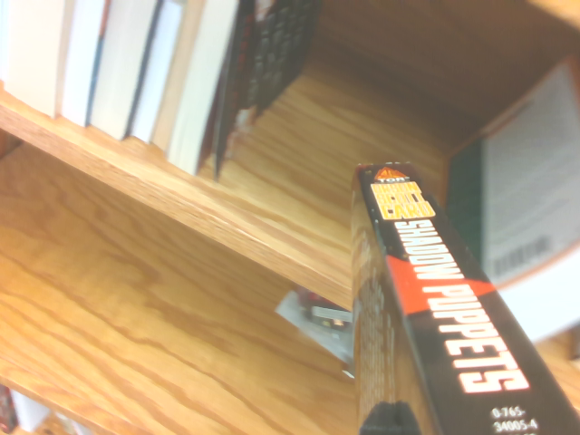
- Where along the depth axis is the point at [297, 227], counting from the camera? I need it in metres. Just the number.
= 0.351
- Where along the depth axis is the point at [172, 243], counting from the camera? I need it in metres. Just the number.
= 0.733
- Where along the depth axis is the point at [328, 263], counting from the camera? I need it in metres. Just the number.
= 0.338
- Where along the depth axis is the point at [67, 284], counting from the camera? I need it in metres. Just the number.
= 0.636
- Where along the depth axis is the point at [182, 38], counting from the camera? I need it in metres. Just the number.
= 0.311
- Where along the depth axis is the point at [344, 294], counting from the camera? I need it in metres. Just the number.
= 0.333
